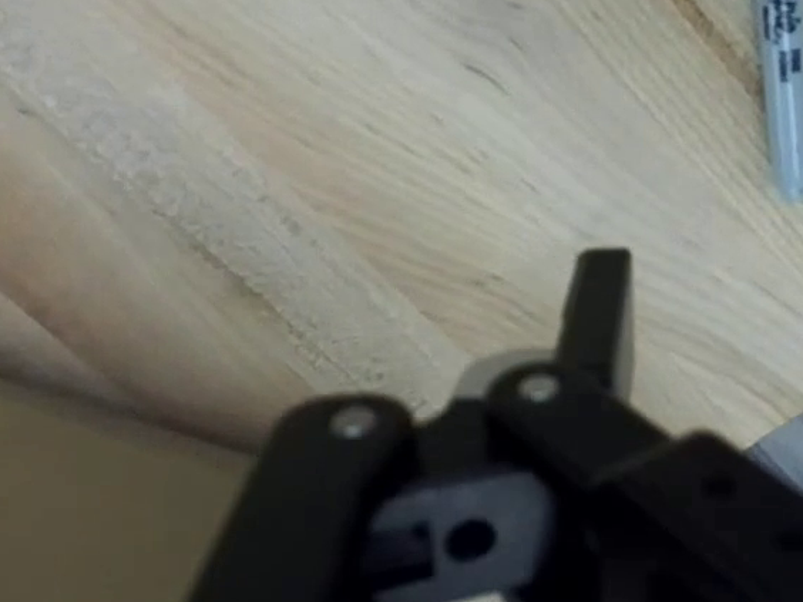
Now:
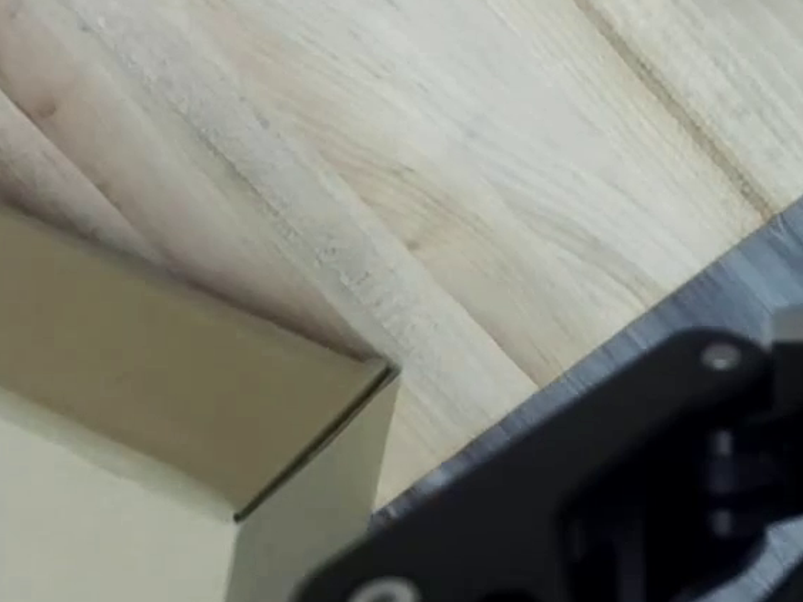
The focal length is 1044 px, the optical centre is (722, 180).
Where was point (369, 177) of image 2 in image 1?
[440, 289]
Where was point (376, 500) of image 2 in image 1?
out of view
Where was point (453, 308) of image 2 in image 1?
hidden
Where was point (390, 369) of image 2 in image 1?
hidden
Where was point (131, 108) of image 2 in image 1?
[91, 212]
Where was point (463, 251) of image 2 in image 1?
hidden
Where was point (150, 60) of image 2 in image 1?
[125, 151]
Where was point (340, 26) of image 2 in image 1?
[418, 110]
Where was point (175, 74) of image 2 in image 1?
[164, 169]
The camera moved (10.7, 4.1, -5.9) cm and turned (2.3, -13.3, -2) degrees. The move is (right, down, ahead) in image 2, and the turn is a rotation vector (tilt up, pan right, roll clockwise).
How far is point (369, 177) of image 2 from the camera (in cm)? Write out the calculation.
Match in image 1: (440, 289)
Lens distortion: small
With the camera's turn undone = (440, 289) rotated by (-2.3, 13.3, 2) degrees = (684, 322)
Disparity in x = 684 - 369 = 315 px
Pixels from centre = 684 - 722 = -38 px
Depth = (focal length * move right - pixels from centre * move ahead) / disparity = (1044 * 10.7 - (-38) * (-5.9)) / 315 = (11170.8 - 224.2) / 315 = 10946.6 / 315 = 34.8 cm
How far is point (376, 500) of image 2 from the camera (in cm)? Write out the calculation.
Match in image 1: out of view, so can't triangulate
Depth: about 40.4 cm
